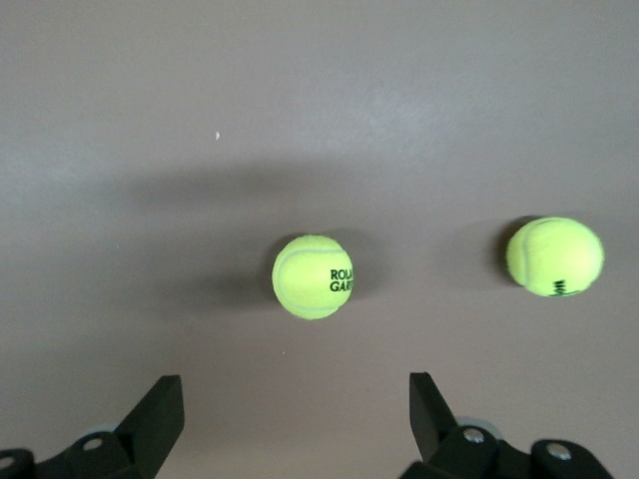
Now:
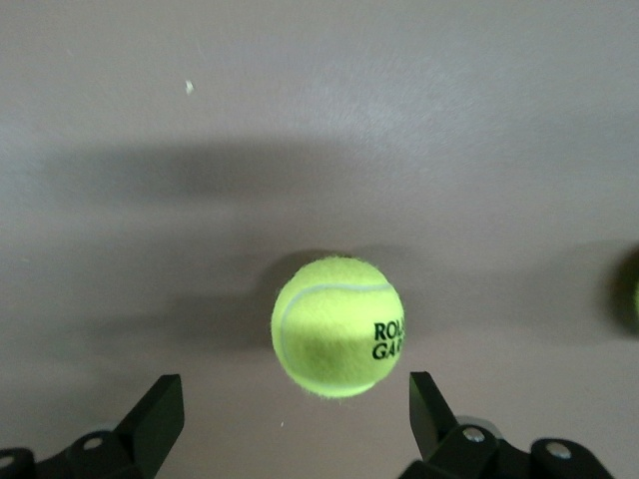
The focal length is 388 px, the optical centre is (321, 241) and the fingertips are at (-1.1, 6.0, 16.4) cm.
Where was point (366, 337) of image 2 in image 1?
[326, 278]
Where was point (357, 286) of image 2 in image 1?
[320, 249]
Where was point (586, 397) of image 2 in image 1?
[483, 328]
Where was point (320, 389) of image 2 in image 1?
[301, 312]
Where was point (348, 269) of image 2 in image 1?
[316, 241]
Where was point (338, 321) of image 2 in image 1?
[309, 269]
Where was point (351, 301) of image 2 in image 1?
[317, 258]
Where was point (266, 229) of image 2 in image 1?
[268, 220]
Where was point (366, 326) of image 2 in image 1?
[326, 272]
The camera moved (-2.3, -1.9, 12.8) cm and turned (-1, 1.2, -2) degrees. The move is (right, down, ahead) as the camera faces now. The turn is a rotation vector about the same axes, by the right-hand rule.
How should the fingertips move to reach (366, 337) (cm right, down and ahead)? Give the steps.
Match in image 1: (326, 278)
Lens distortion: small
Corrected for the turn = (326, 278) rotated by (1, -1.2, 2) degrees = (317, 271)
Parallax in y = 271 - 337 = -66 px
Pixels from centre = 271 - 241 = 30 px
Depth = (focal length * move down - pixels from centre * move ahead) / parallax = (388 * (-1.9) - 30 * 12.8) / (-66) = (-737.2 - 384) / (-66) = -1121.2 / (-66) = 17.0 cm
Right of the camera = (x - centre x) * depth / focal length = (366 - 321) * 17.0 / 388 = 2.0 cm
Down from the camera = (y - centre y) * depth / focal length = (337 - 241) * 17.0 / 388 = 4.2 cm
From the fingertips = (right, down, depth) - fingertips = (2.0, 4.2, 17.0) - (-1.1, 6.0, 16.4) = (3.1, -1.8, 0.6) cm
Would the fingertips close on that exact spot? maybe
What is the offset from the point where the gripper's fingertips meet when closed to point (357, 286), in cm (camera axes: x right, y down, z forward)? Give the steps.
Match in image 1: (320, 249)
Lens distortion: small
Corrected for the turn = (320, 249) rotated by (1, -1.2, 2) degrees = (312, 242)
Parallax in x = 312 - 357 = -45 px
Pixels from centre = 312 - 321 = -9 px
Depth = (focal length * move right - pixels from centre * move ahead) / parallax = (388 * (-2.3) - (-9) * 12.8) / (-45) = (-892.4 - (-115.2)) / (-45) = -777.2 / (-45) = 17.3 cm
Right of the camera = (x - centre x) * depth / focal length = (357 - 321) * 17.3 / 388 = 1.6 cm
Down from the camera = (y - centre y) * depth / focal length = (286 - 241) * 17.3 / 388 = 2.0 cm
From the fingertips = (right, down, depth) - fingertips = (1.6, 2.0, 17.3) - (-1.1, 6.0, 16.4) = (2.7, -4.0, 0.9) cm
Would the fingertips close on that exact spot? no
